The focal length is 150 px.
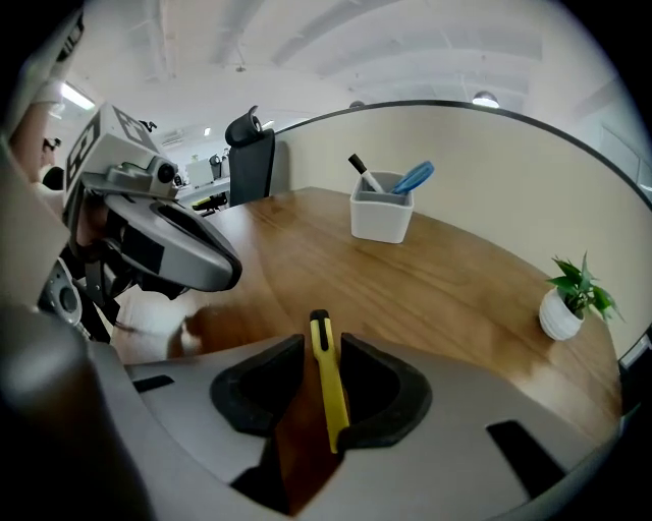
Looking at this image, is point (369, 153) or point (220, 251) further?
point (369, 153)

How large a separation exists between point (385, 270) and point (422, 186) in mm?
272

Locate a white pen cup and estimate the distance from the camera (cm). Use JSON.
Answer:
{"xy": [381, 218], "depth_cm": 20.8}

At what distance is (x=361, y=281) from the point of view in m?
0.168

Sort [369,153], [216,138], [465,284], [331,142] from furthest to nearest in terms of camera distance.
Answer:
1. [216,138]
2. [331,142]
3. [369,153]
4. [465,284]

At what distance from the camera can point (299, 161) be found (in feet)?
2.017

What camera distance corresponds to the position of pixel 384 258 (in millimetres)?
197

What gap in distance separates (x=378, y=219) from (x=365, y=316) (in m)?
0.141

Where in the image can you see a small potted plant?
[574, 301]

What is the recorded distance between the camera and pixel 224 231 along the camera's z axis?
304mm

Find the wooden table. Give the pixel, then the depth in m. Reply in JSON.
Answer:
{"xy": [437, 290], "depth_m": 0.147}

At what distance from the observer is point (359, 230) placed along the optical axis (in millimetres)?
234

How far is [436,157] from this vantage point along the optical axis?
25.7 centimetres

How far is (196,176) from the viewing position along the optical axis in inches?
47.33

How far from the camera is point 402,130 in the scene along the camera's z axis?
28.3 centimetres

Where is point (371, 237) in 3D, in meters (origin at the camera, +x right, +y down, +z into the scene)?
(0.073, -0.031, 0.233)

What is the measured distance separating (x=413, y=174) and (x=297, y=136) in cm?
58.0

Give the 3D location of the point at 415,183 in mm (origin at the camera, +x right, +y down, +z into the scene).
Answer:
(134, -110, 196)

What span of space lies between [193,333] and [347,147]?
0.556 metres

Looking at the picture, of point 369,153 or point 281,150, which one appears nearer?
point 369,153

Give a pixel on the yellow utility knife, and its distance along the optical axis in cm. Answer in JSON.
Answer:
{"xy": [328, 382], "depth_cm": 9.6}
